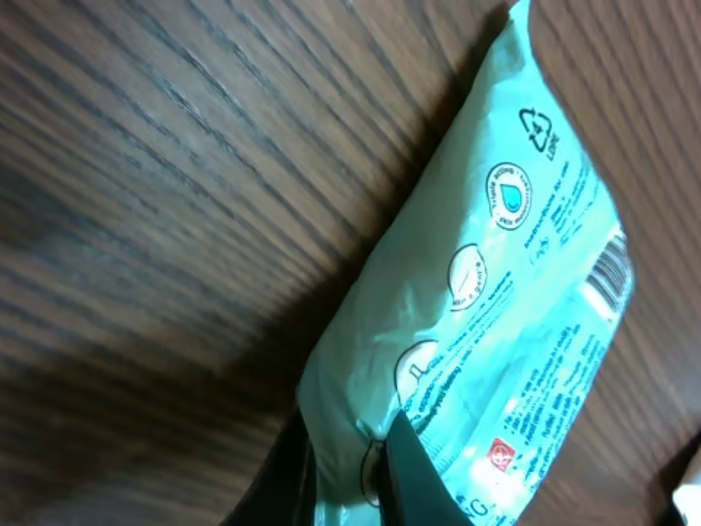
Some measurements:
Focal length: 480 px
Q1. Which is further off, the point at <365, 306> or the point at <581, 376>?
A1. point at <581, 376>

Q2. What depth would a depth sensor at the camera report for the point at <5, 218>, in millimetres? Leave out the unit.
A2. 68

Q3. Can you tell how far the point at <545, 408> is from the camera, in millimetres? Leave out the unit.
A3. 106

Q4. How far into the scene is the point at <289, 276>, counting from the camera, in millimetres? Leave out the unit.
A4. 97

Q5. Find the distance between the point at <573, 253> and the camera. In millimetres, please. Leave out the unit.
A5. 105

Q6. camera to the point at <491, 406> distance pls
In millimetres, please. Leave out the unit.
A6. 97

